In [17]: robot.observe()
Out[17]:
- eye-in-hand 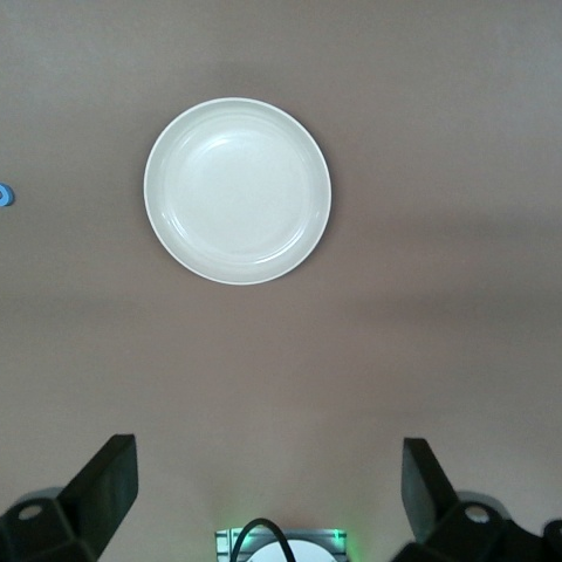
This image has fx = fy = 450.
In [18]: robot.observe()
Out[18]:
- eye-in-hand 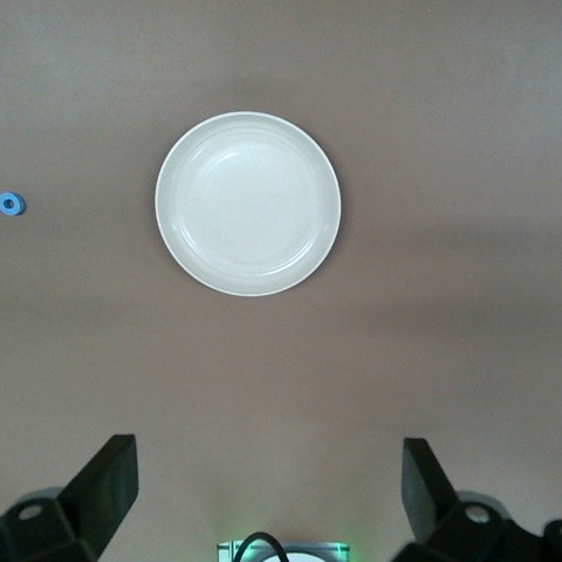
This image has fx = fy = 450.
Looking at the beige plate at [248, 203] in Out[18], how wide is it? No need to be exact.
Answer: about 200 mm
